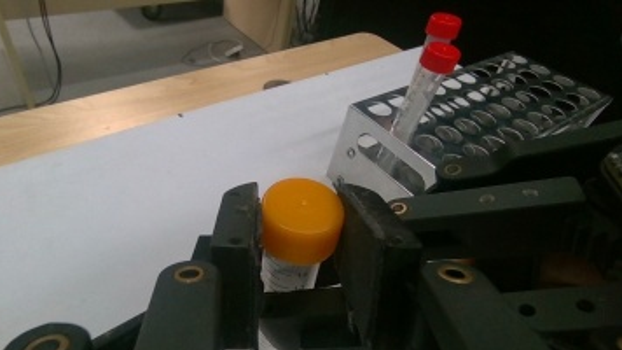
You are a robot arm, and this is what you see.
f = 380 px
> Listing the orange cap at (301, 205) and the red cap at (439, 56) by position from left to right, someone accidentally reversed the order. Which ended up first, the red cap at (439, 56) or the orange cap at (301, 205)?
The red cap.
> With y measured downward from the top of the image, whose center has the higher y number, the orange cap at (301, 205) or the red cap at (439, 56)?
The orange cap.
> A robot reported the red cap at (439, 56) as the less distant object compared with the orange cap at (301, 205). Was that report accurate?
No.
> If I nudge the orange cap at (301, 205) away from the red cap at (439, 56), which way does it travel in the photo, left or right?
Left.
> Using the usual image convention with the origin at the top-left corner, which has a greater row index: the red cap at (439, 56) or the orange cap at (301, 205)?
The orange cap.
